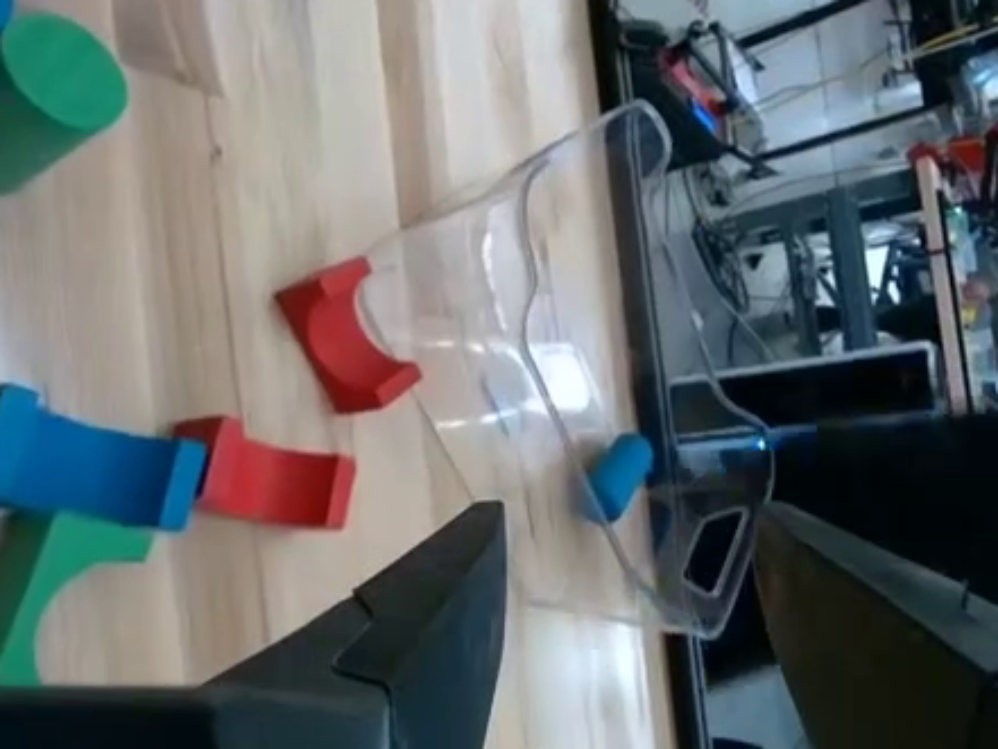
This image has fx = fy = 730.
depth relative to the camera, the green arch block at [57, 544] vs the blue cylinder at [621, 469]: farther or closer? Closer
To put the green arch block at [57, 544] where the blue cylinder is, should it go right or left in the photo? Right
